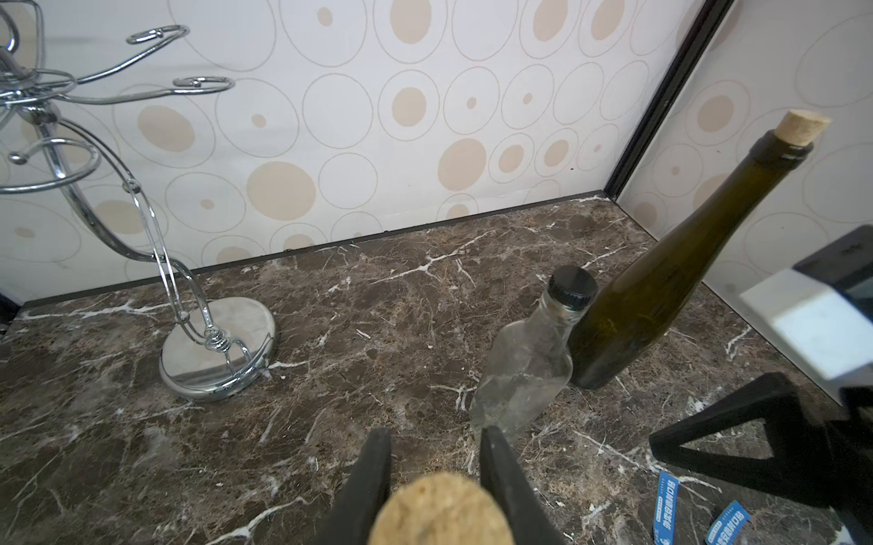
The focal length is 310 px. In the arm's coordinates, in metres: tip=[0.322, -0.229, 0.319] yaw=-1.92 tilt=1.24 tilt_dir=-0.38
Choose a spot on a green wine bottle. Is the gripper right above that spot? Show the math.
Green wine bottle: pixel (661, 283)
Where the gripper would land: (407, 542)
Error right in the picture ~ 0.232 m
Error up in the picture ~ 0.167 m
Picture right, in the arm's axes = (cos(yaw), sin(yaw)) = (cos(-1.92), sin(-1.92)) = (-0.342, -0.940)
Picture up, in the arm's axes = (-sin(yaw), cos(yaw)) = (0.940, -0.342)
Move = error right * picture right + error up * picture up = 0.232 * (-0.342, -0.940) + 0.167 * (0.940, -0.342) = (0.078, -0.275) m
New position = tip + move = (0.322, -0.229) + (0.078, -0.275) = (0.400, -0.504) m
Length of the move = sqrt(0.078**2 + (-0.275)**2) = 0.286 m
Lined up (within 0.02 m)? 0.286 >= 0.02, so no
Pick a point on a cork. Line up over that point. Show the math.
Cork: pixel (439, 509)
Where the gripper would land: (407, 542)
Error right in the picture ~ 0.000 m
Error up in the picture ~ -0.019 m (measured parallel to the ground, though from here the point appears above the landing spot)
Picture right, in the arm's axes = (cos(yaw), sin(yaw)) = (cos(-1.92), sin(-1.92)) = (-0.342, -0.940)
Picture up, in the arm's axes = (-sin(yaw), cos(yaw)) = (0.940, -0.342)
Move = error right * picture right + error up * picture up = 0.000 * (-0.342, -0.940) + (-0.019) * (0.940, -0.342) = (-0.018, 0.006) m
New position = tip + move = (0.322, -0.229) + (-0.018, 0.006) = (0.304, -0.223) m
Length of the move = sqrt((-0.018)**2 + 0.006**2) = 0.019 m
Lined up before moving (within 0.02 m)? 0.019 < 0.02, so yes
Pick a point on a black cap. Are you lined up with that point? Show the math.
Black cap: pixel (573, 286)
Where the gripper would land: (407, 542)
Error right in the picture ~ 0.091 m
Error up in the picture ~ 0.097 m
Picture right, in the arm's axes = (cos(yaw), sin(yaw)) = (cos(-1.92), sin(-1.92)) = (-0.342, -0.940)
Picture up, in the arm's axes = (-sin(yaw), cos(yaw)) = (0.940, -0.342)
Move = error right * picture right + error up * picture up = 0.091 * (-0.342, -0.940) + 0.097 * (0.940, -0.342) = (0.060, -0.119) m
New position = tip + move = (0.322, -0.229) + (0.060, -0.119) = (0.382, -0.348) m
Length of the move = sqrt(0.060**2 + (-0.119)**2) = 0.133 m
Lined up (within 0.02 m)? 0.133 >= 0.02, so no
